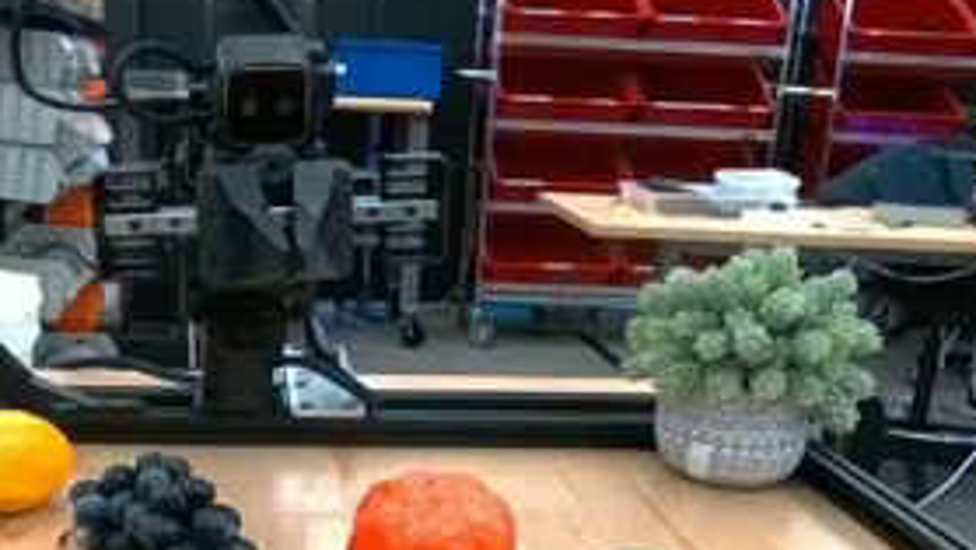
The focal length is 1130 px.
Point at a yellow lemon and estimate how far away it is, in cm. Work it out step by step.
Pixel: (5, 453)
Edge pixels: (3, 411), (3, 509)
Span in the image = 509 − 411 = 98 px
Real span ≈ 5.4 cm
Depth = focal length × real span / span in the image = 1130 × 5.4 / 98 = 62.3 cm
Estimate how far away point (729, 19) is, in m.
4.291
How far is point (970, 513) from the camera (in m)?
3.010
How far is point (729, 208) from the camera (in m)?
2.739
